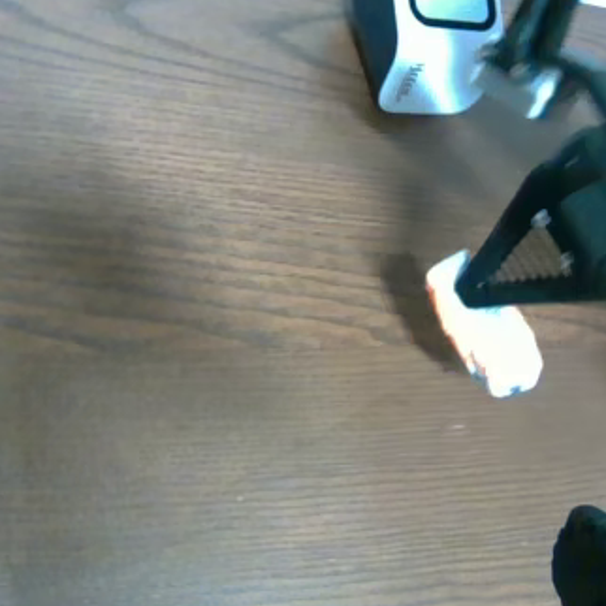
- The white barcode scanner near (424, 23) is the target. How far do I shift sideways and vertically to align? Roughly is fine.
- 4 in to the right / 3 in up.
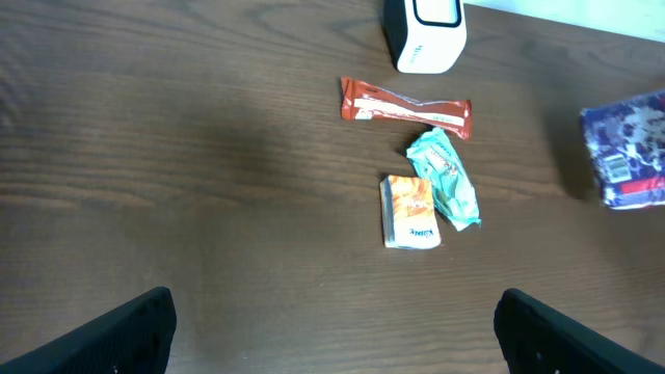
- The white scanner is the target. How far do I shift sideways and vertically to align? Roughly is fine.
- 4 in to the right / 3 in up.
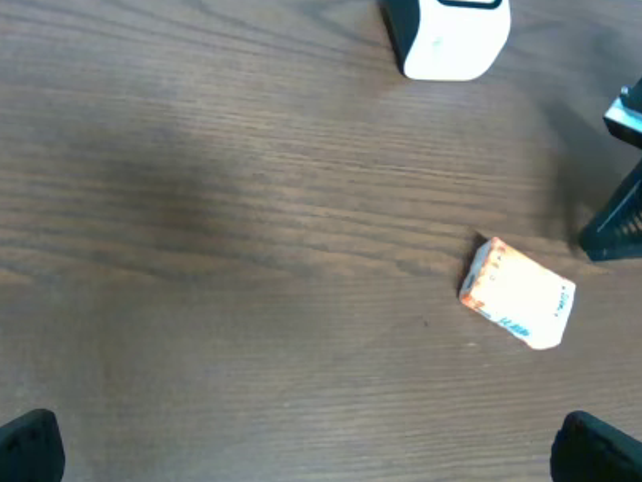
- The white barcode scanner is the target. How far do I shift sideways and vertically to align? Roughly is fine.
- 4 in to the right / 3 in up.
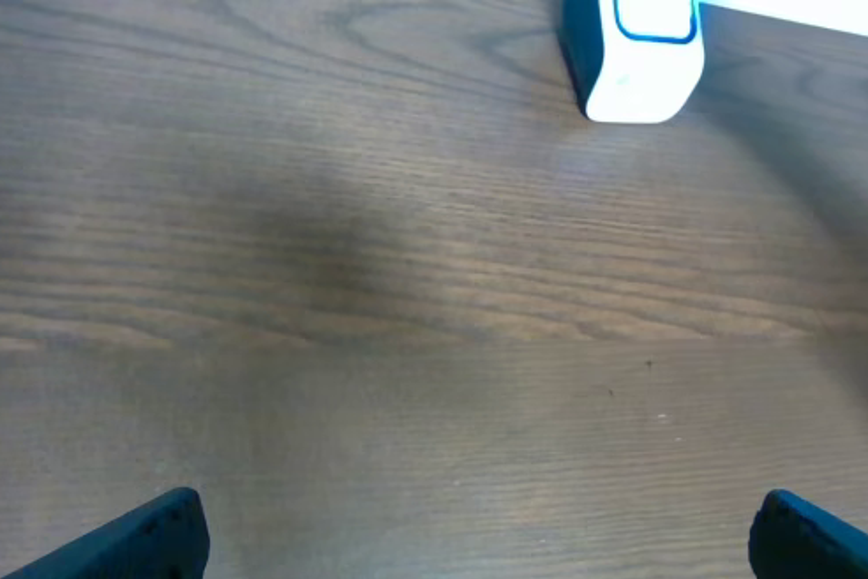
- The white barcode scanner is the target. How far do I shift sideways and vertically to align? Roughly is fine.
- 4 in to the right / 3 in up.
